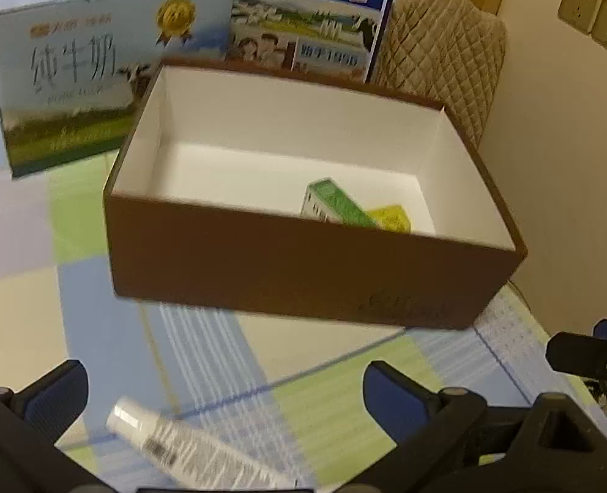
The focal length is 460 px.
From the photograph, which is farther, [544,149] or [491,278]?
[544,149]

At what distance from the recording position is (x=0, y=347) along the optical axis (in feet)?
1.004

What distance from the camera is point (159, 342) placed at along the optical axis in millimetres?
352

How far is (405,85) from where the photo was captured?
2.491 ft

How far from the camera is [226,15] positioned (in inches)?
18.56

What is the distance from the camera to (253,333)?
38.1cm

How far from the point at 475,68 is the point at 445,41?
0.422 feet

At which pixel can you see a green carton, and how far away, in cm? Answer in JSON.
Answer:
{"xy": [333, 202], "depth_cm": 43.5}

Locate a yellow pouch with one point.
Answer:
(389,218)

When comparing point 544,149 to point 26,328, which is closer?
point 26,328

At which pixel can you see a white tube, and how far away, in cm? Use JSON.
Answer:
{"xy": [187, 445], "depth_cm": 28.6}

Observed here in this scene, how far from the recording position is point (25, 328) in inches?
12.79

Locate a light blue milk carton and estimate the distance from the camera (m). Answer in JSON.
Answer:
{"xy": [98, 68], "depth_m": 0.417}

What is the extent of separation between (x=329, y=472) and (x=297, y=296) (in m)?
0.145

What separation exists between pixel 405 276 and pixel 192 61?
318 mm

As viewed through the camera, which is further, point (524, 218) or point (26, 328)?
point (524, 218)

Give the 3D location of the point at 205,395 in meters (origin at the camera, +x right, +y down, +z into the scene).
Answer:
(-0.073, 0.114, 0.332)

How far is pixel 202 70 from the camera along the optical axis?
47.2 cm

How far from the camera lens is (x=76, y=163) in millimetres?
477

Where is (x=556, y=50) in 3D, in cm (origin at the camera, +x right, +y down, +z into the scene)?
(53.5, -39.5, 77.5)

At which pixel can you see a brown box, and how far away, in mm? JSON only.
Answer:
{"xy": [287, 273], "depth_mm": 356}

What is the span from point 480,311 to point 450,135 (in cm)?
21.0
